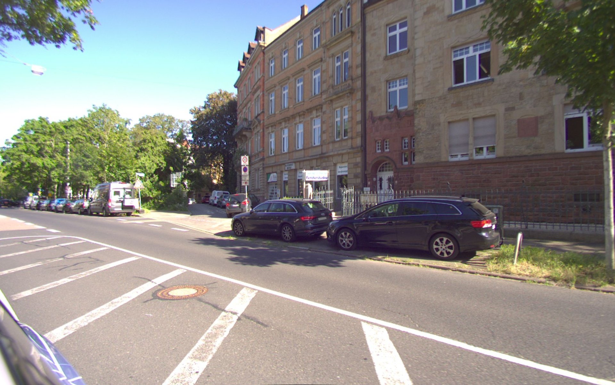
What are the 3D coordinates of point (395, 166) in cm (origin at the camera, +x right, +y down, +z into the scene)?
(562, -147, 1932)

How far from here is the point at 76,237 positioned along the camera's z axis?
11.6 metres

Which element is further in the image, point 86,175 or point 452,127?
point 86,175

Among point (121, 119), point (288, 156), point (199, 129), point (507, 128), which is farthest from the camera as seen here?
point (121, 119)

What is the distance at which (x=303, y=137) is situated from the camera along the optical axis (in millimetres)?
26552

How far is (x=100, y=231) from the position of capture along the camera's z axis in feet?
45.8

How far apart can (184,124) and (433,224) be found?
73208mm

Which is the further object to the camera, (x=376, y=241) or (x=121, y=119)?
(x=121, y=119)

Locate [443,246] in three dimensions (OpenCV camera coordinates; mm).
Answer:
(3489, 1322, 7911)

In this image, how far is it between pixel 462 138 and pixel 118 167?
30.0 m

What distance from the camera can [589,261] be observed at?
6364 mm

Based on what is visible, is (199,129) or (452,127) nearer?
(452,127)

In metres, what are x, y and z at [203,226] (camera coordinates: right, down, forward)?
(-5.08, 1.76, 16.39)

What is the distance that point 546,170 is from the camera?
1314 centimetres

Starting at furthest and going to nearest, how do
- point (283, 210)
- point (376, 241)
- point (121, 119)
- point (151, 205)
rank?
1. point (121, 119)
2. point (151, 205)
3. point (283, 210)
4. point (376, 241)

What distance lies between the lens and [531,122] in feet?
44.5

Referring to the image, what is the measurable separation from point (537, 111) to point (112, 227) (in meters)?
20.0

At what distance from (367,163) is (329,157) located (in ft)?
12.7

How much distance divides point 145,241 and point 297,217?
17.4 ft

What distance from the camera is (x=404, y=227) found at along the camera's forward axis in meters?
8.14

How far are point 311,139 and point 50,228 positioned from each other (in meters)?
17.6

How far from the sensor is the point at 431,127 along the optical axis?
53.3 feet

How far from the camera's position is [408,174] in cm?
1882
